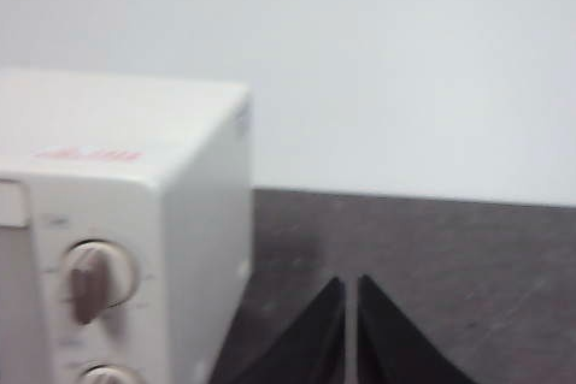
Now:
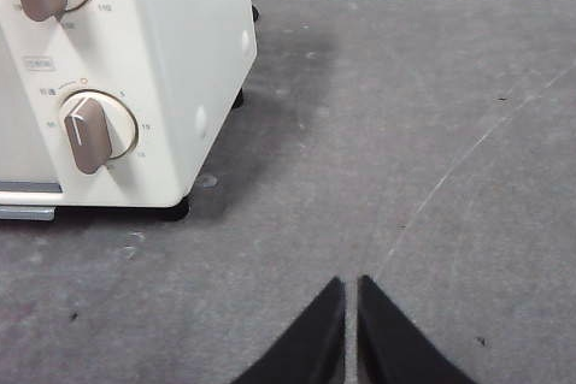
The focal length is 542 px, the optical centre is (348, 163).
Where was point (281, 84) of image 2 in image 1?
[268, 298]
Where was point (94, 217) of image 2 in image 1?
out of view
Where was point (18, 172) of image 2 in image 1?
out of view
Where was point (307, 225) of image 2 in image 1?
out of view
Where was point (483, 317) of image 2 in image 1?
out of view
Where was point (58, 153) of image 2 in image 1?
out of view
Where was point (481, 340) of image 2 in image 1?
out of view
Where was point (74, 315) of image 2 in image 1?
out of view
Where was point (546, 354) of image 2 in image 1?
out of view
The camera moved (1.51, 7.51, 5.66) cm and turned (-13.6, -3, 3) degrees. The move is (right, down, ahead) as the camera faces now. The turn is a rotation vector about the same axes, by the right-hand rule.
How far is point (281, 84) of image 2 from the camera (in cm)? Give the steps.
Match in image 1: (268, 298)
Lens distortion: small
With the camera's turn undone = (268, 298) rotated by (13.6, 3, -3) degrees = (302, 169)
Parallax in y = 169 - 84 = 85 px
Pixels from centre = 169 - 163 = 6 px
Depth = (focal length * move down - pixels from centre * move ahead) / parallax = (542 * 7.51 - 6 * 5.66) / 85 = (4070.42 - 33.96) / 85 = 4036.46 / 85 = 47.5 cm
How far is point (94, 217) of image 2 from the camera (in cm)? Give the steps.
Match in image 1: out of view, so can't triangulate
Estimated depth ≈ 32.5 cm
